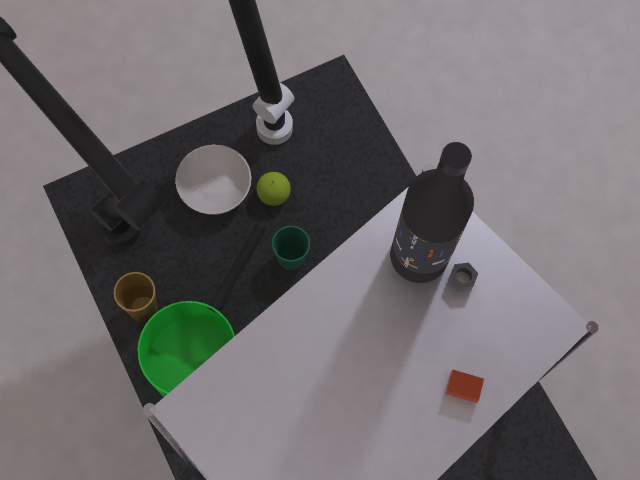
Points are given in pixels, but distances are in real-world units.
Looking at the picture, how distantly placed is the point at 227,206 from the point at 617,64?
1.545 meters

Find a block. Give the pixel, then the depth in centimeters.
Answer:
[464, 386], 115.1 centimeters

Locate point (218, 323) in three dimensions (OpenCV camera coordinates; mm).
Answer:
(-186, 153, 1732)

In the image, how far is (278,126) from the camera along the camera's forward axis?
1841 millimetres

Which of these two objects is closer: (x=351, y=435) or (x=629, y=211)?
(x=351, y=435)

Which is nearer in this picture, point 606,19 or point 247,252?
point 247,252

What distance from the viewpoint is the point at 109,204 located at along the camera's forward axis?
1.631m

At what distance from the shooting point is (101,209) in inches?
66.12

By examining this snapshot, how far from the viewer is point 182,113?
8.993 ft

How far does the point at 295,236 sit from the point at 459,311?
0.615 meters

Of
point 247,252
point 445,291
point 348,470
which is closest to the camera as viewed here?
point 348,470

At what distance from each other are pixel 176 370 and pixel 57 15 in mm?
1543

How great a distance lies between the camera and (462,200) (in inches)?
40.02

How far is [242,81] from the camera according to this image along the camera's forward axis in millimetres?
2782

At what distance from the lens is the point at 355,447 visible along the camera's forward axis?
3.739 feet

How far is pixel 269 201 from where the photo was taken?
1797 mm

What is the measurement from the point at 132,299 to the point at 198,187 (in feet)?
0.841

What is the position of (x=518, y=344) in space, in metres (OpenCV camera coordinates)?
(0.249, 0.131, 1.189)
